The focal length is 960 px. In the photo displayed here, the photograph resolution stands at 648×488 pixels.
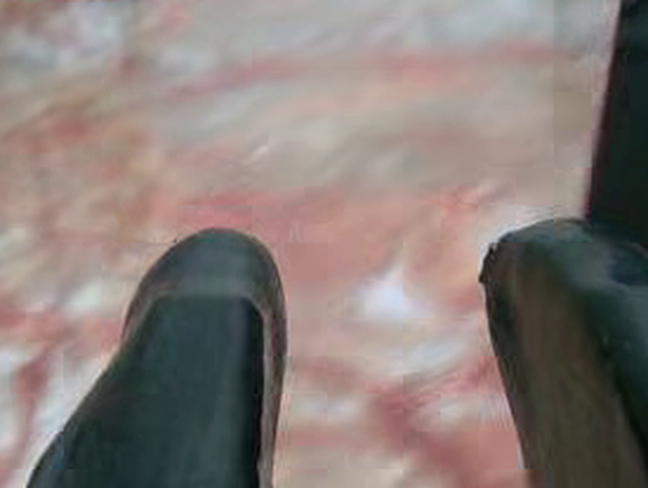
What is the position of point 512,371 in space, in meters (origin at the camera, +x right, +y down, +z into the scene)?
(0.020, 0.014, 0.101)

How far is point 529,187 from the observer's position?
498mm

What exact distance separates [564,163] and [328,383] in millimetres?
234

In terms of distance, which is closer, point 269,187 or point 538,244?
point 538,244

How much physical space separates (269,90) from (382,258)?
26.5 centimetres

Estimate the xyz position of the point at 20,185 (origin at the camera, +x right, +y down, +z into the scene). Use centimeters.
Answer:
(-17.7, -3.4, 53.9)

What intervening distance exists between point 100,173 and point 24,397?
221 millimetres

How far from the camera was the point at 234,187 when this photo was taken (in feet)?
1.70

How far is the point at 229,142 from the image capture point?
1.895ft

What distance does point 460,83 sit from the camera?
65.6 cm

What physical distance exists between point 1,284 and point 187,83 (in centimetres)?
29.4

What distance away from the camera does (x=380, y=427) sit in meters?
0.33

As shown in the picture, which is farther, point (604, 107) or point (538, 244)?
point (604, 107)

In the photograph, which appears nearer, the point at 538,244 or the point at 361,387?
the point at 538,244

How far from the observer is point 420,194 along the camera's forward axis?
49.6 centimetres

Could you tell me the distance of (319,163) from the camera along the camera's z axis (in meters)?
0.54

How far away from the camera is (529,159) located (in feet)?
1.74

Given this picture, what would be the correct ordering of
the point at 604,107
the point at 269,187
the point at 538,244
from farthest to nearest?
the point at 604,107
the point at 269,187
the point at 538,244

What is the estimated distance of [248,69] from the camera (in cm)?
71.5

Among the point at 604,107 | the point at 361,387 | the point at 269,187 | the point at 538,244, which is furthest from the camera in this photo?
the point at 604,107

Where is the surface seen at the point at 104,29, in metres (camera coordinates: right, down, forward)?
(-0.200, -0.194, 0.855)

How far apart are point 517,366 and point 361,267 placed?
0.33m

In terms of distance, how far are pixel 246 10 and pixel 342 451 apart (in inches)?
25.09
